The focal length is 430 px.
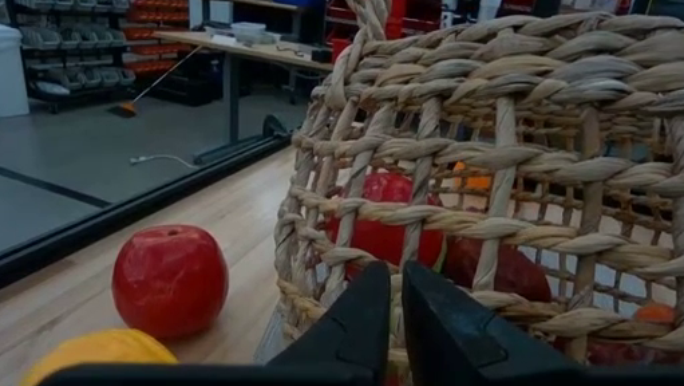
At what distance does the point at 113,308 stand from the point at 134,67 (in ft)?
12.813

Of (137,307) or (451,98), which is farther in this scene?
(137,307)

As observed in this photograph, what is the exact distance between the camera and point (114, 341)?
215 mm

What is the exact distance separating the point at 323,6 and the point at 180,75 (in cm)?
142.2

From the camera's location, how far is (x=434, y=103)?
0.384 feet

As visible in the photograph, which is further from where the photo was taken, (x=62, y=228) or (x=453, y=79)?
(x=62, y=228)

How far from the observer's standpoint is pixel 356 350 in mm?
62

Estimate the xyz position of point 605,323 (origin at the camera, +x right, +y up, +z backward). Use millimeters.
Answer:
(55, -27, -86)

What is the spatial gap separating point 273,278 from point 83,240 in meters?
0.180

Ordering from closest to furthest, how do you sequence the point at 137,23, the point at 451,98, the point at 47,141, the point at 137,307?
the point at 451,98
the point at 137,307
the point at 47,141
the point at 137,23

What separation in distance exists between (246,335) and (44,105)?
384.2 cm

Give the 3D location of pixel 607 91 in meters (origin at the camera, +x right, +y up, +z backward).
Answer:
(0.088, 0.033, -0.139)

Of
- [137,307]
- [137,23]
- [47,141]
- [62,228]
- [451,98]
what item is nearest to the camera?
[451,98]

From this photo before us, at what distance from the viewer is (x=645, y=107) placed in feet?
0.453

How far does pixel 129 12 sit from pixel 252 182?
368.9 cm

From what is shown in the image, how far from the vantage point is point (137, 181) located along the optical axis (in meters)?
2.356

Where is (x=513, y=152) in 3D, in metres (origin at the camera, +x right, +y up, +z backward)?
(0.042, 0.010, -0.103)

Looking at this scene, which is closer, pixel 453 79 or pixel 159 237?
pixel 453 79

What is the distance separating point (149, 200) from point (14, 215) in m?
1.896

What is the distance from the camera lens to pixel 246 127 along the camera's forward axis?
3101 millimetres

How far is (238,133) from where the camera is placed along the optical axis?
2940 mm

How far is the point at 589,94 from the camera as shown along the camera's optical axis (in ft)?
0.462

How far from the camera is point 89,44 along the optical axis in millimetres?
3383
